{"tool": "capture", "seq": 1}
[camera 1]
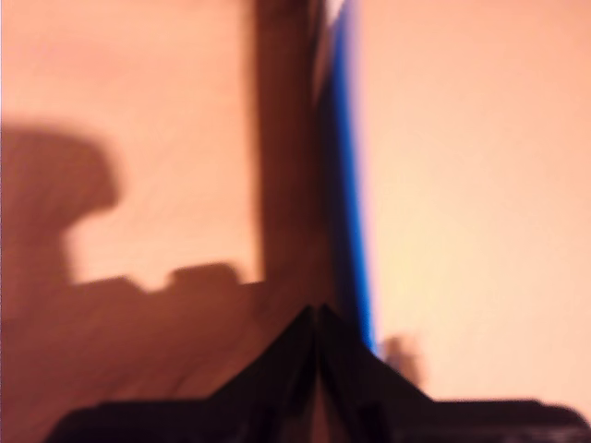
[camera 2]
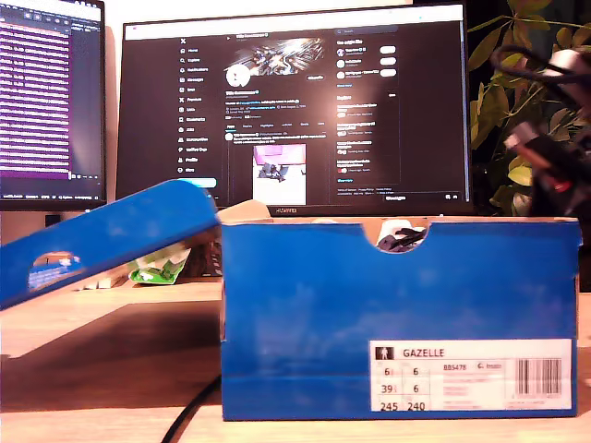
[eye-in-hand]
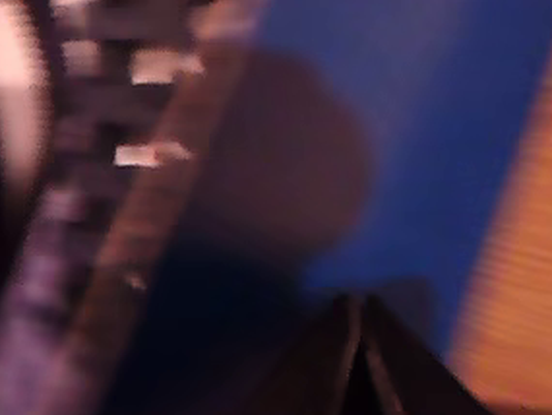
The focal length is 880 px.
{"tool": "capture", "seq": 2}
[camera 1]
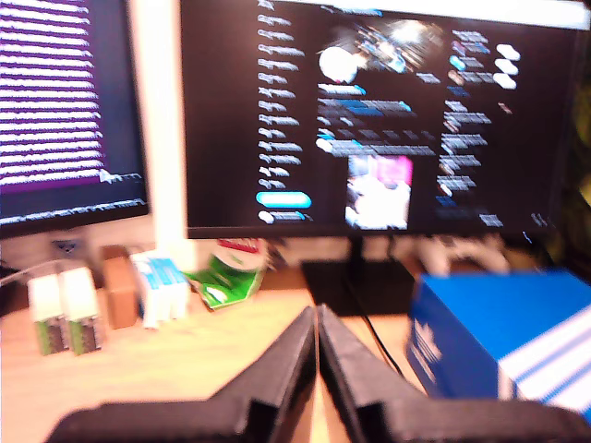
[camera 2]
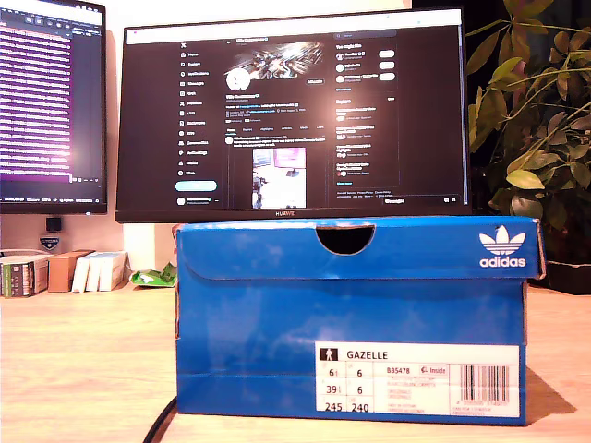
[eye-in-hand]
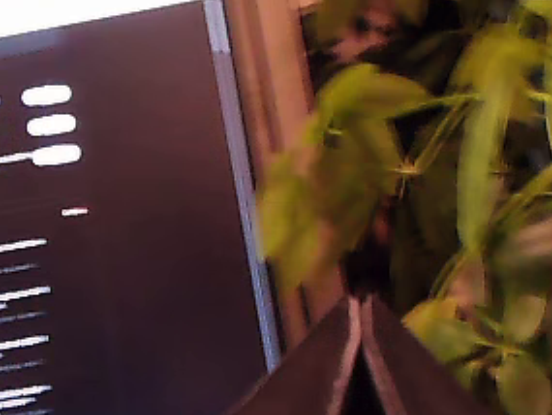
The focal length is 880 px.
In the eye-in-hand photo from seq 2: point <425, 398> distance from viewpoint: 10 centimeters
